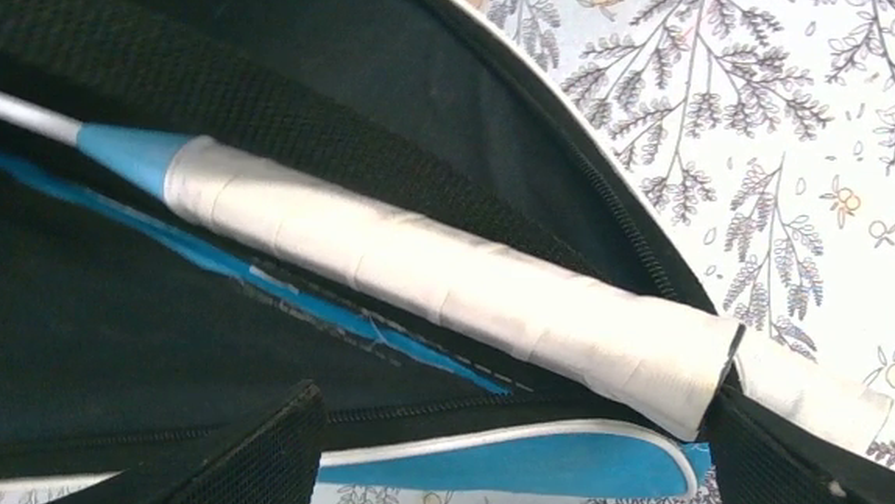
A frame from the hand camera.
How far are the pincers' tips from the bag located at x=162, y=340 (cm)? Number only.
12.7

